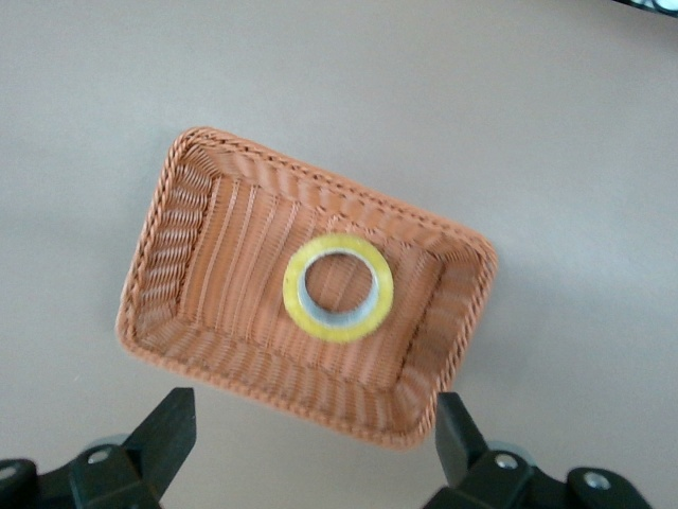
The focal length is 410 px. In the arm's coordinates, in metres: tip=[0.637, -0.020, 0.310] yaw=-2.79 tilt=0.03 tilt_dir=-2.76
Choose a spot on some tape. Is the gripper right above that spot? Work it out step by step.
Tape: at (328, 326)
Going straight down, the gripper lands at: (326, 290)
Gap right in the picture ≈ 0.002 m
Gap up in the picture ≈ -0.029 m
Picture right, in the arm's axes = (cos(yaw), sin(yaw)) = (cos(-2.79), sin(-2.79)) = (-0.939, -0.344)
Picture up, in the arm's axes = (-sin(yaw), cos(yaw)) = (0.344, -0.939)
Move = gap right × picture right + gap up × picture up = 0.002 × (-0.939, -0.344) + (-0.029) × (0.344, -0.939) = (-0.012, 0.027) m
Target = tip + move = (0.637, -0.020) + (-0.012, 0.027) = (0.625, 0.007) m
Distance to move = √((-0.012)² + 0.027²) = 0.030 m
Lined up (within 0.02 m)? 0.030 ≥ 0.02, so no
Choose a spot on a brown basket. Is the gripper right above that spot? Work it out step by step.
Brown basket: at (236, 206)
Going straight down, the gripper lands at: (326, 290)
Gap right in the picture ≈ -0.098 m
Gap up in the picture ≈ 0.097 m
Picture right, in the arm's axes = (cos(yaw), sin(yaw)) = (cos(-2.79), sin(-2.79)) = (-0.939, -0.344)
Picture up, in the arm's axes = (-sin(yaw), cos(yaw)) = (0.344, -0.939)
Move = gap right × picture right + gap up × picture up = -0.098 × (-0.939, -0.344) + 0.097 × (0.344, -0.939) = (0.125, -0.057) m
Target = tip + move = (0.637, -0.020) + (0.125, -0.057) = (0.762, -0.077) m
Distance to move = √(0.125² + (-0.057)²) = 0.137 m
Lined up (within 0.02 m)? 0.137 ≥ 0.02, so no
